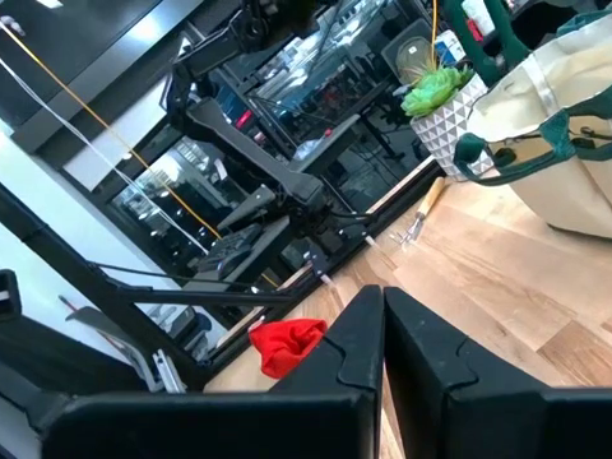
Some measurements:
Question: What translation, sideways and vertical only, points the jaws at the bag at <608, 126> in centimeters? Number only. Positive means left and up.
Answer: (-15.9, 2.6)

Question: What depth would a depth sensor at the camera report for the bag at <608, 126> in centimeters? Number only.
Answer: 26.9

